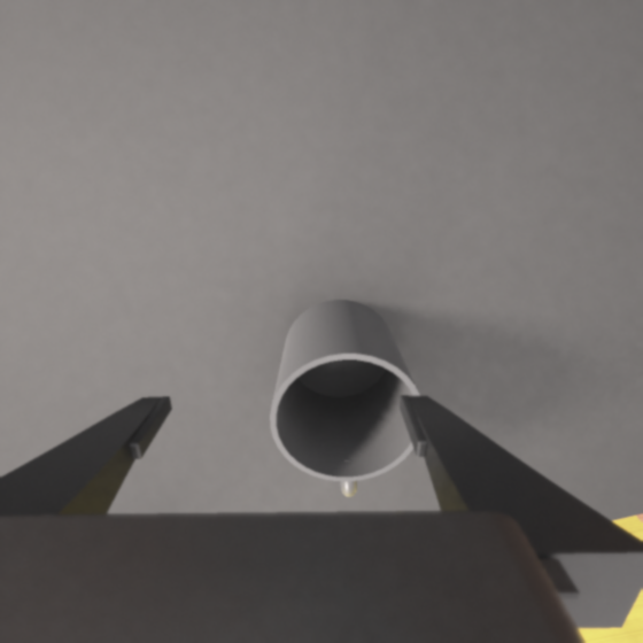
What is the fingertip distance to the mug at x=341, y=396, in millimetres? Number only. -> 158
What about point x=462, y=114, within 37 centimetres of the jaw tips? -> yep
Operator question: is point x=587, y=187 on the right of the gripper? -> yep
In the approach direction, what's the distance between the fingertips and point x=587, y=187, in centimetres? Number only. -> 13.4
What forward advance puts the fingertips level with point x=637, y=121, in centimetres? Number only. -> 13.4
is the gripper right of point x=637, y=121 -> nope
